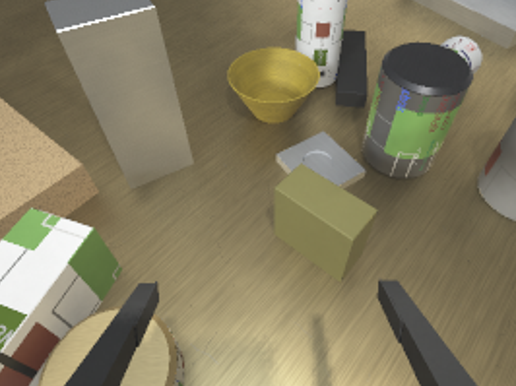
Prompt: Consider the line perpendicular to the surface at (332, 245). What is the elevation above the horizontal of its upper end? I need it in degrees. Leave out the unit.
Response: 0

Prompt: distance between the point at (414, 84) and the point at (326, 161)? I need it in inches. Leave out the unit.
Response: 4.6

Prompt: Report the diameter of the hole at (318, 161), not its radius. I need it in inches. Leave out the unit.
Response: 1.2

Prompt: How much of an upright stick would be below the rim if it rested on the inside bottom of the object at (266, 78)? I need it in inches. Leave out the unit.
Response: 1.8

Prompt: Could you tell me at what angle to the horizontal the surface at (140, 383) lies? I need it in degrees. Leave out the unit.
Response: 0

